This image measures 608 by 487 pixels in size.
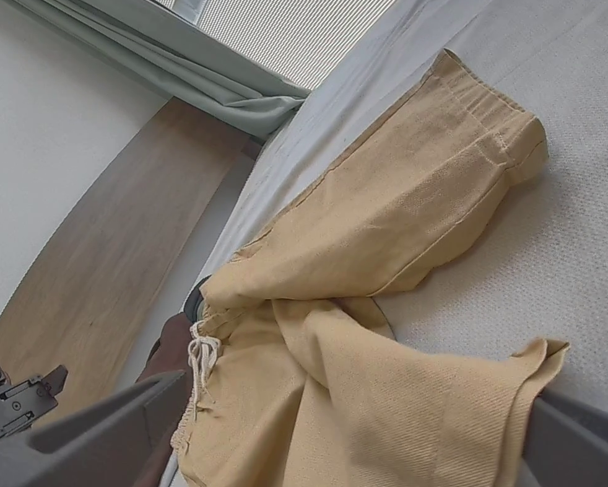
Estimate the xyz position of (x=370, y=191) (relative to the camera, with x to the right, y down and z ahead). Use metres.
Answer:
(0.060, -0.047, 0.283)

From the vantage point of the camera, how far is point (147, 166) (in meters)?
1.129

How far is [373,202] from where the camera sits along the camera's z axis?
0.265 m

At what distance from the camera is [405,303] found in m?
0.180

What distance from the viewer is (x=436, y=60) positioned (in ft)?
0.889

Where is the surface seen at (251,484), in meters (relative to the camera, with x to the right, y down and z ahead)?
(-0.040, 0.169, 0.198)

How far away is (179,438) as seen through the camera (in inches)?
14.52

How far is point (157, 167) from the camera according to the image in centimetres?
114.6

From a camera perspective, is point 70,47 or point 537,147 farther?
point 70,47

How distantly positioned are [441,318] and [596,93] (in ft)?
0.474

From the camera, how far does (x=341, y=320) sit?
18.4cm

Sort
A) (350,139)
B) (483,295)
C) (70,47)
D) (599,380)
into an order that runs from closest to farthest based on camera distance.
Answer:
(599,380)
(483,295)
(350,139)
(70,47)

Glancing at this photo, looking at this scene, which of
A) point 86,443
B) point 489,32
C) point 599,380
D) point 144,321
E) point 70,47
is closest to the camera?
point 86,443

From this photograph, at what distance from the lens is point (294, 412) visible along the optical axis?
209 millimetres

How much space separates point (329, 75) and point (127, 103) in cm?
84.8

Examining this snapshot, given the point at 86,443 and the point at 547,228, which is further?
the point at 547,228

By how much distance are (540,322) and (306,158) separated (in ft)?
1.589

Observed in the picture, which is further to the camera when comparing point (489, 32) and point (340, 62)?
point (340, 62)

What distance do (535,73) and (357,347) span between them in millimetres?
205

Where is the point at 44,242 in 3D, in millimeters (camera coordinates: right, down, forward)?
(-836, 13, 887)

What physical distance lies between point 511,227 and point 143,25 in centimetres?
140.1

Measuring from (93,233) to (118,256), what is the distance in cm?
11.4

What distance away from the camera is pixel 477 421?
79 millimetres
